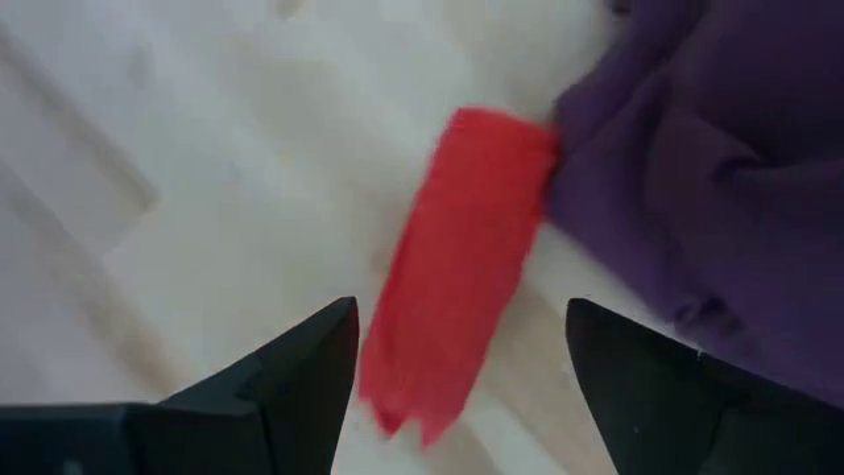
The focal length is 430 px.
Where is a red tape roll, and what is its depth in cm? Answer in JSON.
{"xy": [454, 310], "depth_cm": 16.8}
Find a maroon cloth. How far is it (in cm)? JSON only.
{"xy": [719, 172], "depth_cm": 10.9}
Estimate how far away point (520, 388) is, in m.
0.186
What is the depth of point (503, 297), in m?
0.170
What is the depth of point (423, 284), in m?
0.166
